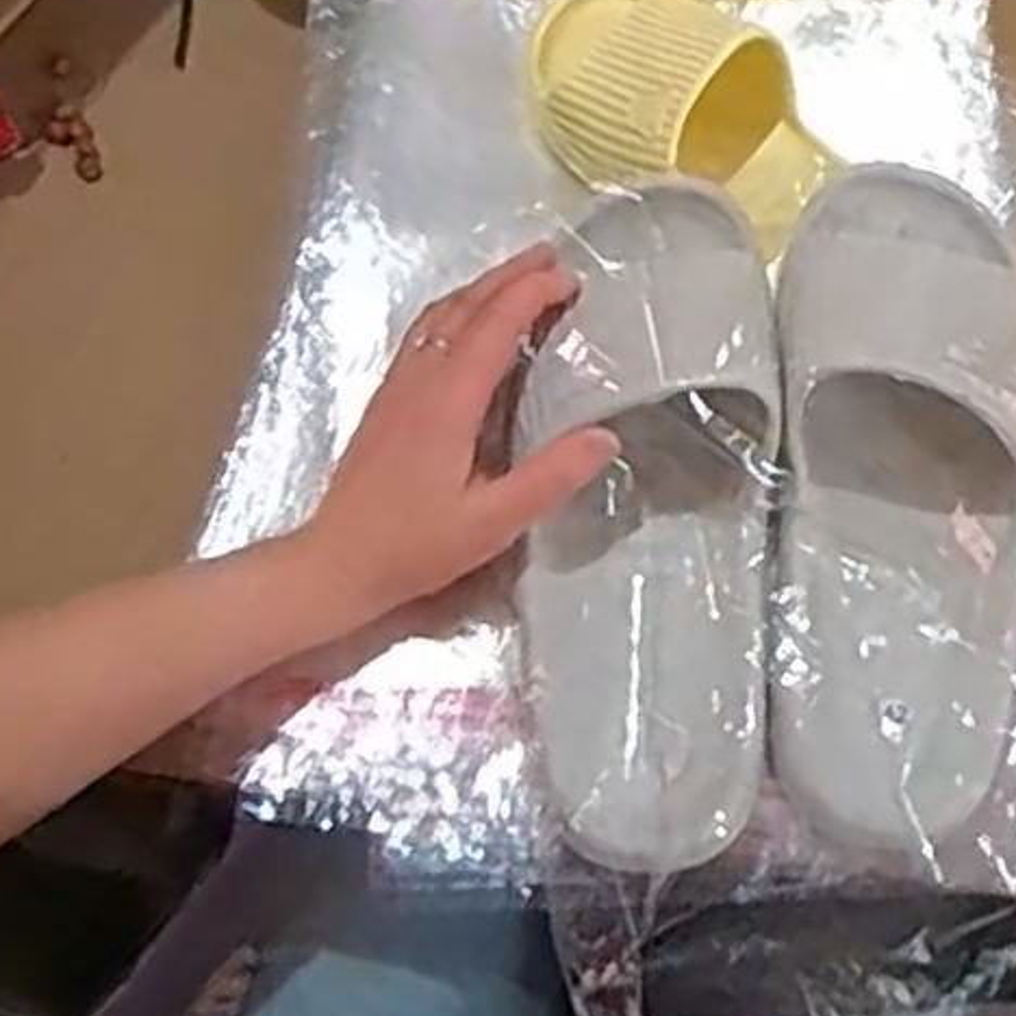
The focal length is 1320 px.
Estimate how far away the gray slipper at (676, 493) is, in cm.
51.6
